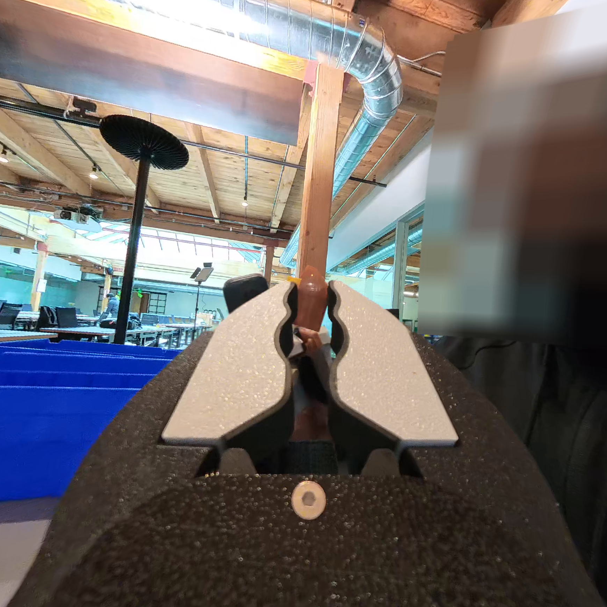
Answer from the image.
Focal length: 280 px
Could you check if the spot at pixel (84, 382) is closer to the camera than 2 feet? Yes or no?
Yes
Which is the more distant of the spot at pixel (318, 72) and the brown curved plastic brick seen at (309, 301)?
The spot at pixel (318, 72)
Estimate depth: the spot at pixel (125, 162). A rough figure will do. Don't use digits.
Fifteen feet
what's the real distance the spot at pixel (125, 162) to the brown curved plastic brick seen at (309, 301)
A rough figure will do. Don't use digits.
Eighteen feet
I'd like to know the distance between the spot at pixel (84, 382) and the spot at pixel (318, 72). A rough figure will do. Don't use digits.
Eight feet
